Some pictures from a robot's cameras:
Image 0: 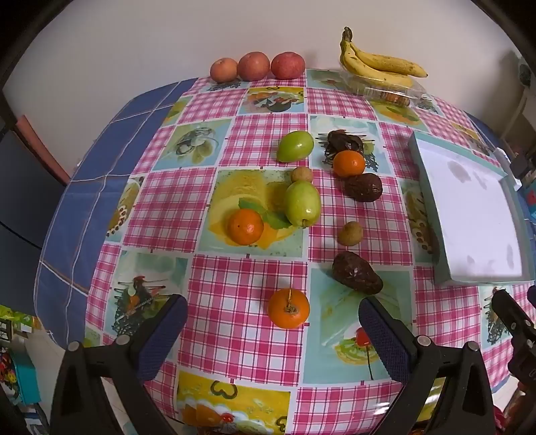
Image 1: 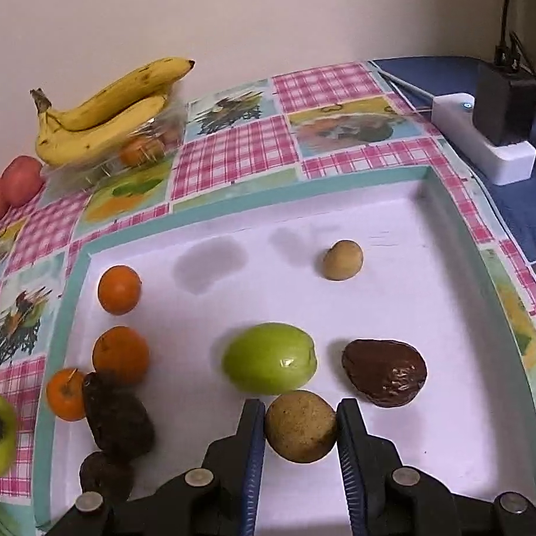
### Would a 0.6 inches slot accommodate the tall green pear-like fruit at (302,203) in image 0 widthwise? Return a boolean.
False

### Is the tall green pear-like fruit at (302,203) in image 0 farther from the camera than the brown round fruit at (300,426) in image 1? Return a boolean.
True

